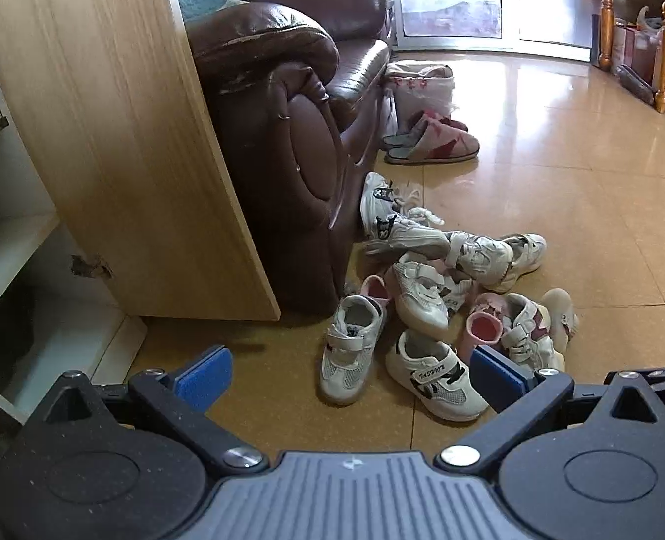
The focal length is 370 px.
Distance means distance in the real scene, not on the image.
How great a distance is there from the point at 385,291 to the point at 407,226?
106mm

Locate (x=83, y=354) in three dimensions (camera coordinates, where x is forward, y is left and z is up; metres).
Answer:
(0.495, 0.407, -0.139)

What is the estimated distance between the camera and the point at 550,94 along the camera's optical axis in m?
1.213

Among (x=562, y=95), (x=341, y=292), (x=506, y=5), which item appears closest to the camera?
(x=341, y=292)

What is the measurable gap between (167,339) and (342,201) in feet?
1.300

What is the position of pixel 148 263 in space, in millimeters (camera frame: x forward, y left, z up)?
(470, 254, 7)

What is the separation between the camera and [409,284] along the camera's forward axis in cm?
50.0

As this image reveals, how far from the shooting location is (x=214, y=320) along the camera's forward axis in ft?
2.079

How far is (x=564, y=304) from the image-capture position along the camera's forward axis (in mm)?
468

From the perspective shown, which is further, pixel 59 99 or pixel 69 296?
pixel 69 296

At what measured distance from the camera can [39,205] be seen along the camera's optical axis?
1.382 ft

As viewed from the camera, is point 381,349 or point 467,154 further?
point 467,154

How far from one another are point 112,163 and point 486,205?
70.5 cm

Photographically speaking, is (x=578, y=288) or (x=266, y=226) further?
(x=578, y=288)

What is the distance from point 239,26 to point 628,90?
77.05 inches

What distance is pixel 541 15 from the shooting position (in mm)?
1538

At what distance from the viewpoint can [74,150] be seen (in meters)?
0.348

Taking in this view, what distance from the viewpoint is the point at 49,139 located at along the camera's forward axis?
1.106 feet

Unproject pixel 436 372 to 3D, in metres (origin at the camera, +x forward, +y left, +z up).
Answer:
(0.435, -0.128, -0.127)

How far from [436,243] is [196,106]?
1.247 feet

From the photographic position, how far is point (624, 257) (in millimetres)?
569

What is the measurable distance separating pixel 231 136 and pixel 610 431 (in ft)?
1.282

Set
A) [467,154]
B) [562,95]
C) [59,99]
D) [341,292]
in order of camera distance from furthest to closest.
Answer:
[562,95], [467,154], [341,292], [59,99]
